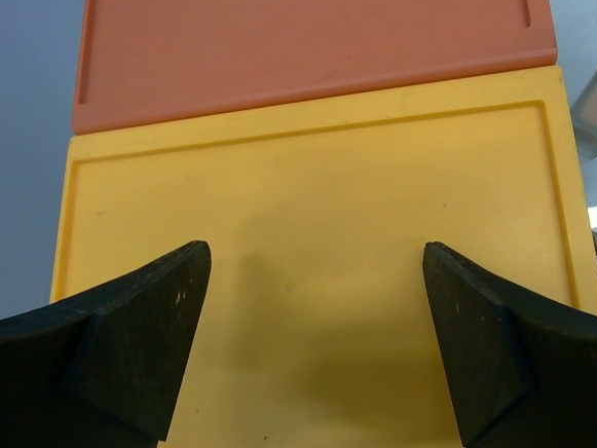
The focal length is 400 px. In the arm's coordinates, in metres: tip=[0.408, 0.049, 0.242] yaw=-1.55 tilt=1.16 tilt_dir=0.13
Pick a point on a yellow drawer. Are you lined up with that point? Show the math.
Yellow drawer: pixel (319, 198)
Spot straight below the gripper: (327, 256)
Error right in the image ≈ -0.004 m
Error up in the image ≈ 0.024 m
Image right, in the arm's axes = (cos(yaw), sin(yaw)) = (cos(-1.55), sin(-1.55)) = (0.021, -1.000)
Image up, in the arm's axes = (-sin(yaw), cos(yaw)) = (1.000, 0.021)
Move = error right * image right + error up * image up = -0.004 * (0.021, -1.000) + 0.024 * (1.000, 0.021) = (0.024, 0.005) m
New position = tip + move = (0.408, 0.049) + (0.024, 0.005) = (0.432, 0.054) m
Distance to move = sqrt(0.024^2 + 0.005^2) = 0.025 m
Lined up (within 0.02 m)? 0.025 >= 0.02, so no
